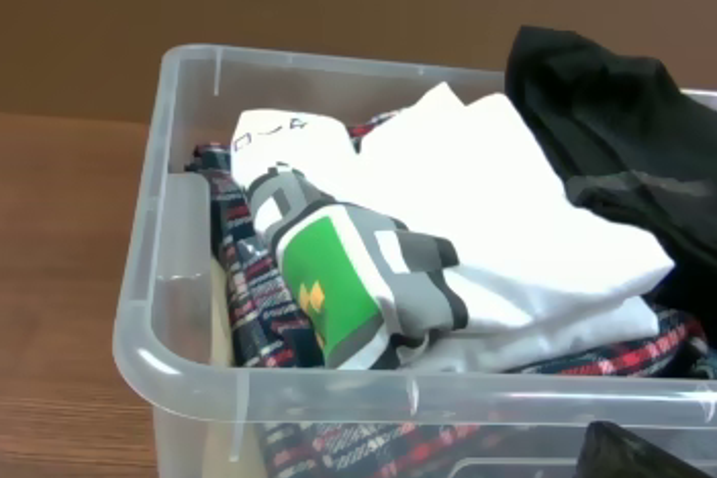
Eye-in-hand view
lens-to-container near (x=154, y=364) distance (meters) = 0.163
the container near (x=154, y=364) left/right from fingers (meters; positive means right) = -0.025
